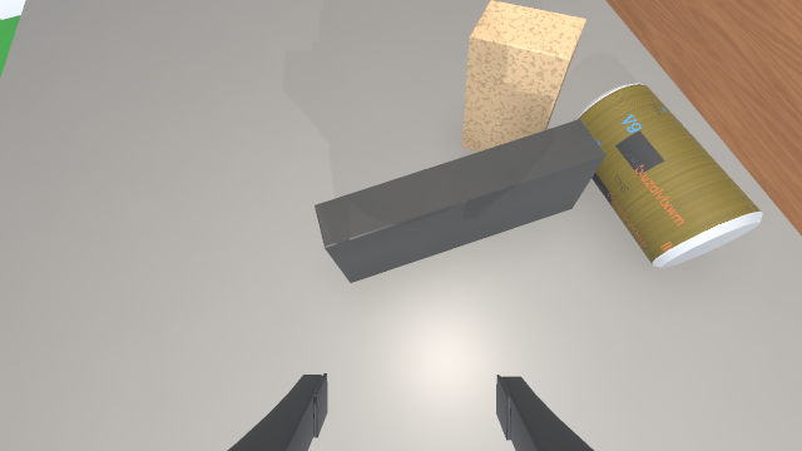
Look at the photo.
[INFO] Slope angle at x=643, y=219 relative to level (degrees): 76
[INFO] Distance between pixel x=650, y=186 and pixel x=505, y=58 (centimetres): 12.5
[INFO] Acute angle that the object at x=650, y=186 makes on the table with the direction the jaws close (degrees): 70
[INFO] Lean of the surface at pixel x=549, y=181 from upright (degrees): 0
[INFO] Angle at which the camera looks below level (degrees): 63
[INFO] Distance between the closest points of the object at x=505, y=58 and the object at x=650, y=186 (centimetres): 1.6
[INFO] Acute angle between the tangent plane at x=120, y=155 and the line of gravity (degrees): 90
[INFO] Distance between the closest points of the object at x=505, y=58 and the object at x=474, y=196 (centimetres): 1.4
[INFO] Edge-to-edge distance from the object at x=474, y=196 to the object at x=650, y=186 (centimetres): 1.3
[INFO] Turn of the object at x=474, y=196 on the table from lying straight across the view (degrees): 18
